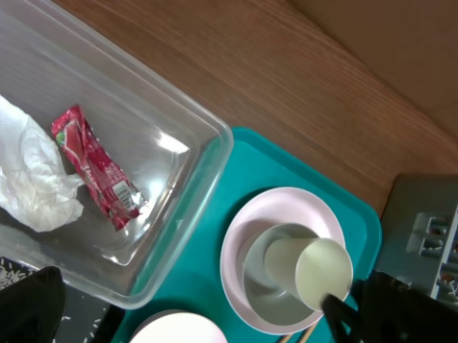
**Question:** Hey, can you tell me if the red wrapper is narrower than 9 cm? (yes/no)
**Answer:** yes

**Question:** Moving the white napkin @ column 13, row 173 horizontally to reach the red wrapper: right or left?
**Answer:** right

